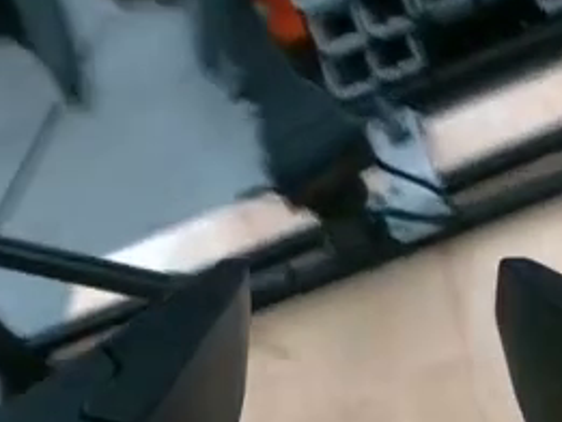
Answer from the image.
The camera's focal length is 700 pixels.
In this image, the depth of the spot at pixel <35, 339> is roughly 72.8 centimeters.
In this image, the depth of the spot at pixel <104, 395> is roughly 6.5 centimeters.
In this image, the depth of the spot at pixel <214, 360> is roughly 8.3 centimeters.
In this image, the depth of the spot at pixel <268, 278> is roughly 64.5 centimeters.
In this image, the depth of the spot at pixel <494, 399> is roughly 47.2 centimeters.
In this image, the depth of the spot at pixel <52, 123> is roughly 374.2 centimeters.
